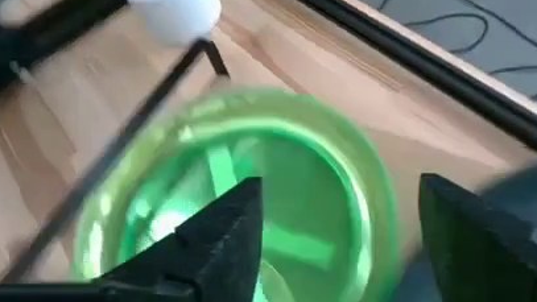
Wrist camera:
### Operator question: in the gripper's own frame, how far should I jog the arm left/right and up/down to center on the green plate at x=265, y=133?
Left 0.031 m; down 0.034 m.

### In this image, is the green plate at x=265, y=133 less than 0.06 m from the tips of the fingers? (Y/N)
N.

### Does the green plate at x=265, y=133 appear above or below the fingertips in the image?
Above.

